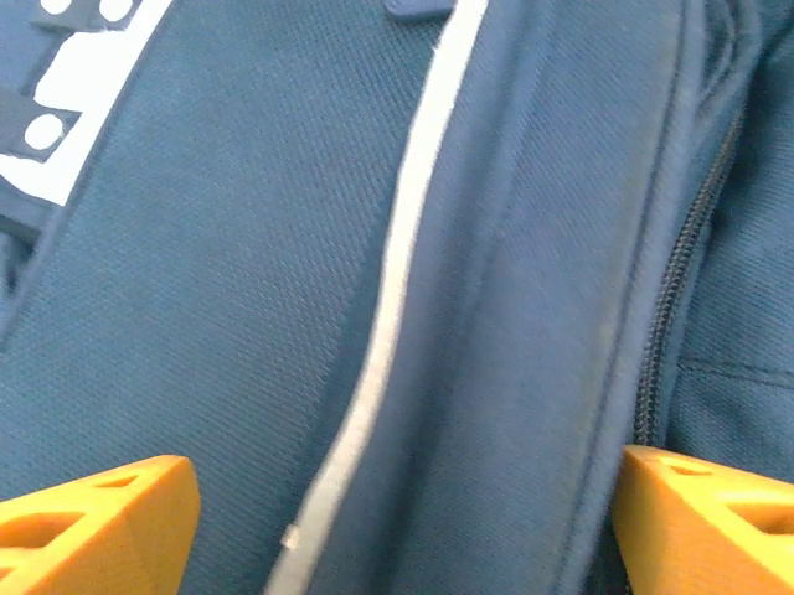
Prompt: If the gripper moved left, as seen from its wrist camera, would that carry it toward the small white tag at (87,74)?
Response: Yes.

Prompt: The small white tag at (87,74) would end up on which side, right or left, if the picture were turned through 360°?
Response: Left.

